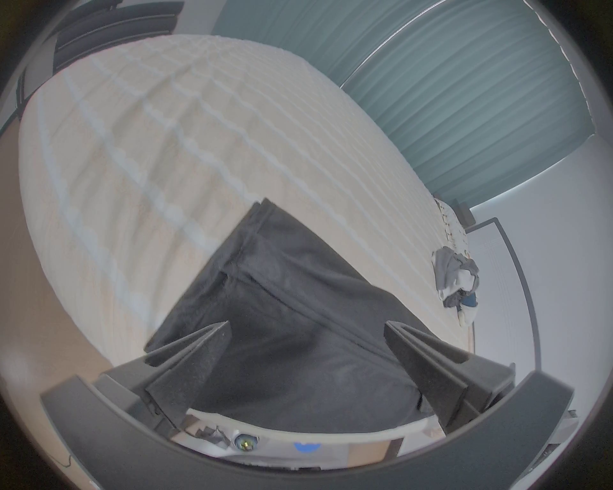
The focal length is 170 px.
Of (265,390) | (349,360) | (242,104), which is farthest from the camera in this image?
(242,104)

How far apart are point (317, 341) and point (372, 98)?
166.1 cm

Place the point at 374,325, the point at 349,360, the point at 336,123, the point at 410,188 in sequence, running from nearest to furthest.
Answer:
the point at 349,360, the point at 374,325, the point at 336,123, the point at 410,188

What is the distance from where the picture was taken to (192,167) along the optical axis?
0.15 metres

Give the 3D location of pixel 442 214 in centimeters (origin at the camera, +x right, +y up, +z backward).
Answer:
(105.0, 23.6, -104.1)

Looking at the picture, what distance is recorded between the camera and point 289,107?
1.019 feet

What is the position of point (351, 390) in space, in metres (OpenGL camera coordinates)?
(0.055, -0.172, -0.153)

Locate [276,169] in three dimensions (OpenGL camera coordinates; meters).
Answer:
(-0.040, 0.105, -0.217)

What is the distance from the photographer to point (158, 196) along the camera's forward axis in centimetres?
11.9

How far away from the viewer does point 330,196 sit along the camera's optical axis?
0.876 ft

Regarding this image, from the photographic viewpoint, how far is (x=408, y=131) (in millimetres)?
1104

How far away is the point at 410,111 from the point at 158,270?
171.5 centimetres

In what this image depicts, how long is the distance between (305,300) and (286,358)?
57 millimetres

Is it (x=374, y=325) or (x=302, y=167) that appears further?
(x=302, y=167)

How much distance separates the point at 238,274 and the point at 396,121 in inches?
65.11

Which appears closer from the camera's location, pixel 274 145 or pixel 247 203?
pixel 247 203

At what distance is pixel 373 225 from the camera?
31.7 cm

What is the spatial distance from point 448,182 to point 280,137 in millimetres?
1783

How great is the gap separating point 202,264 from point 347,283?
160 millimetres

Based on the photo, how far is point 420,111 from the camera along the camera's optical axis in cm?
93.7

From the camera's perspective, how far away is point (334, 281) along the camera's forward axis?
0.618 ft

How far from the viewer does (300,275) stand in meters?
0.17

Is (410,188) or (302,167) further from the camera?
(410,188)
